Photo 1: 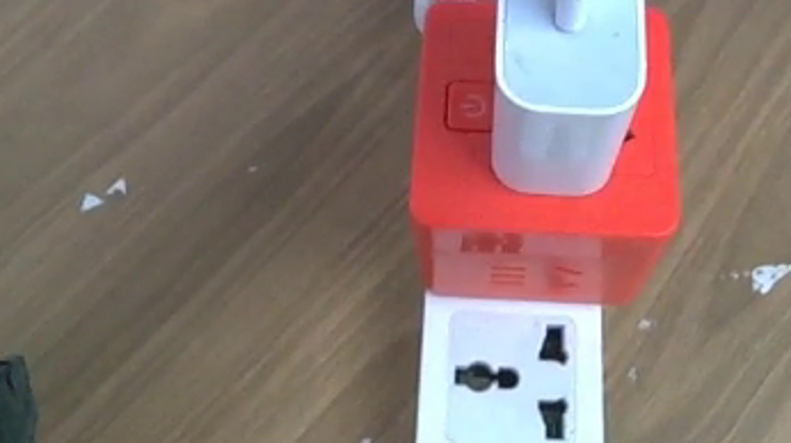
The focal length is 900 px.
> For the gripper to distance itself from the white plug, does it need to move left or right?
left
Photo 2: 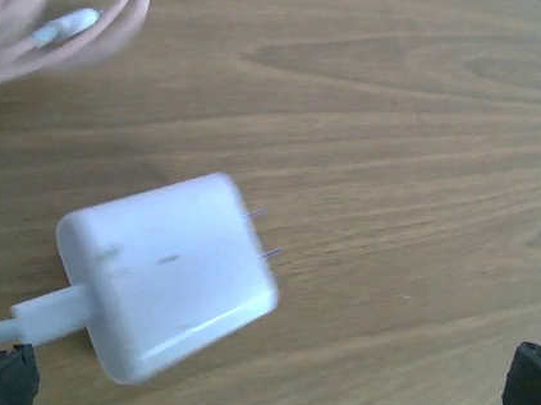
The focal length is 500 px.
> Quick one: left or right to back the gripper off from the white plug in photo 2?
right
